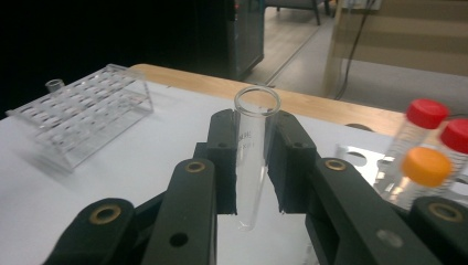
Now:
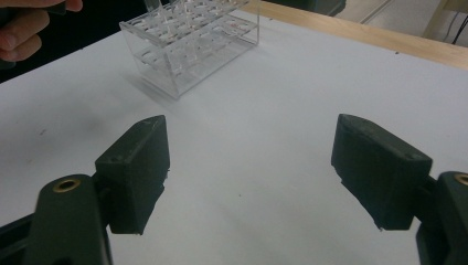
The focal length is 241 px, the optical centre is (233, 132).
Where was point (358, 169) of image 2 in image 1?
on the gripper
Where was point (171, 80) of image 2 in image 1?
[62, 156]
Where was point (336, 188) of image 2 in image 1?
hidden
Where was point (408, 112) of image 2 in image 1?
hidden
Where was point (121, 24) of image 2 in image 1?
[8, 113]
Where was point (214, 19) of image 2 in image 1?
[101, 99]
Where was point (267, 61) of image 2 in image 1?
[159, 125]
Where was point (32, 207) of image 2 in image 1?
out of view
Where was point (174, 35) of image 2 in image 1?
[60, 119]
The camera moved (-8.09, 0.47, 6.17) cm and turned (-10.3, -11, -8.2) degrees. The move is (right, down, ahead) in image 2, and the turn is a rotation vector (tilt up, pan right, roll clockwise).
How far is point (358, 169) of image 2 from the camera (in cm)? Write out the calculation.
In image 1: it moves with the camera, so can't triangulate
Estimated depth ~ 8.4 cm
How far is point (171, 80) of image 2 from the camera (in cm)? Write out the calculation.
In image 1: (62, 156)
Lens distortion: small
Without the rotation = (62, 156) rotated by (10.3, 11, 8.2) degrees = (124, 93)
Shift in x = 124 - 171 = -47 px
Pixels from centre = 124 - 233 = -109 px
Depth = (focal length * move right - pixels from centre * move ahead) / shift = (241 * (-8.09) - (-109) * 6.17) / (-47) = (-1949.69 - (-672.53)) / (-47) = -1277.16 / (-47) = 27.2 cm
